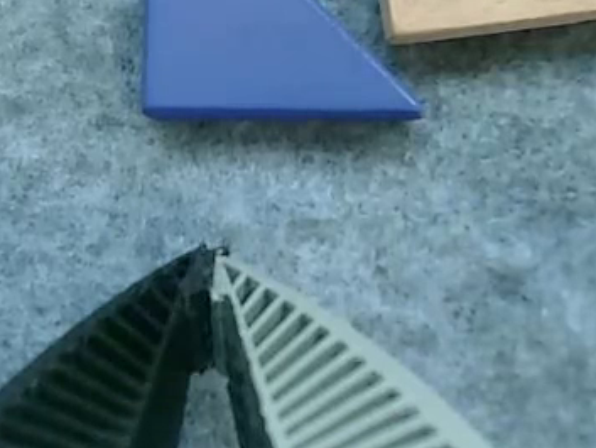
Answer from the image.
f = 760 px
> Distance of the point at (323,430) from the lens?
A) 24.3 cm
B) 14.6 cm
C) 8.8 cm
C
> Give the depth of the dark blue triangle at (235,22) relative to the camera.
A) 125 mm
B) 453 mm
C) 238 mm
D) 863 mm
A
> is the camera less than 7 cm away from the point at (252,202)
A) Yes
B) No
B
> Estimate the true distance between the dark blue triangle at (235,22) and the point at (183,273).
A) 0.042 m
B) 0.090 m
A
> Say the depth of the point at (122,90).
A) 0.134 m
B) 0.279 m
A
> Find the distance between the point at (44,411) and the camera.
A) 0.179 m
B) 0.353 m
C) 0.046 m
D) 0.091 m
D
